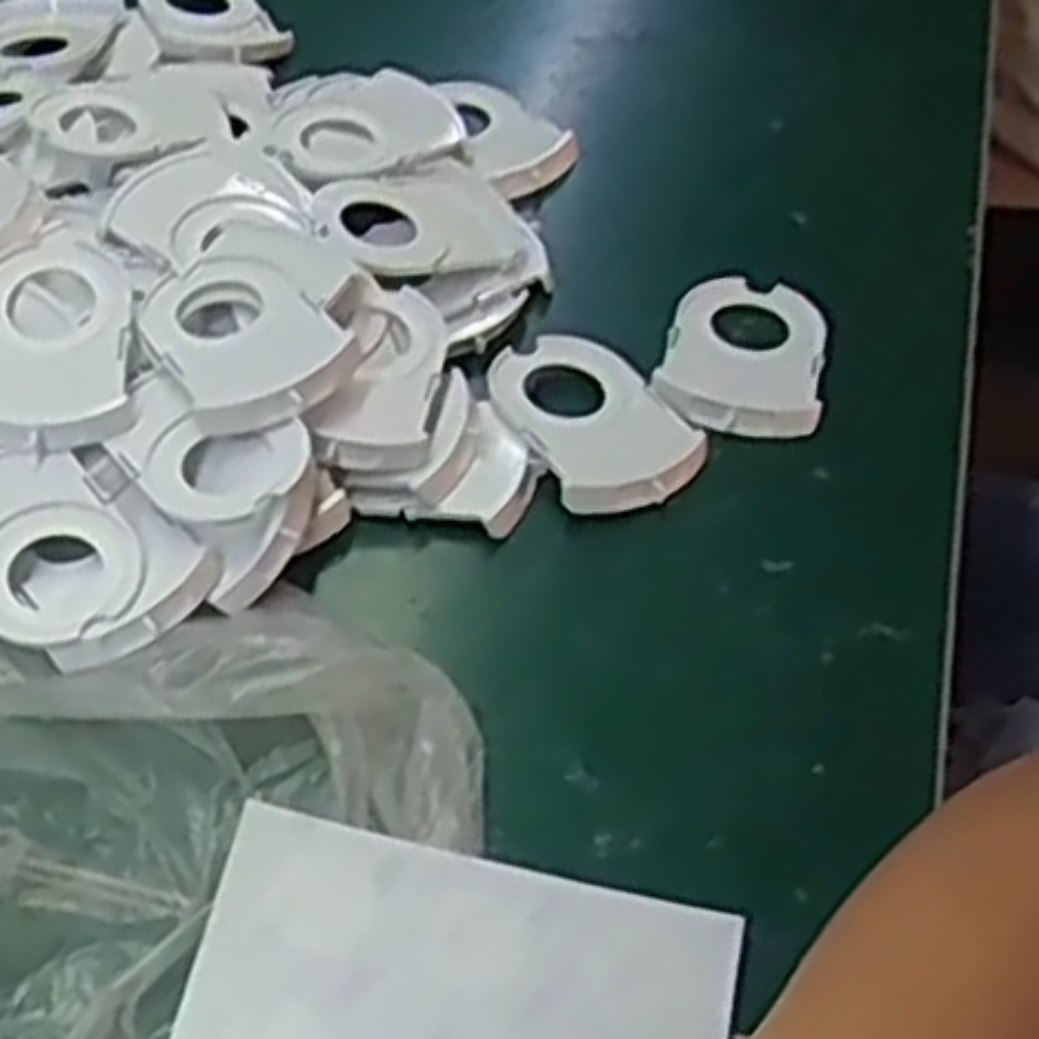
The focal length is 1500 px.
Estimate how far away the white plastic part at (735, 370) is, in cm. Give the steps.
Opposite edges: (652, 373), (822, 373)
Real span ≈ 6.2 cm
Span in pixels = 822 - 652 = 170 px
Depth = focal length × real span / span in pixels = 1500 × 6.2 / 170 = 54.7 cm
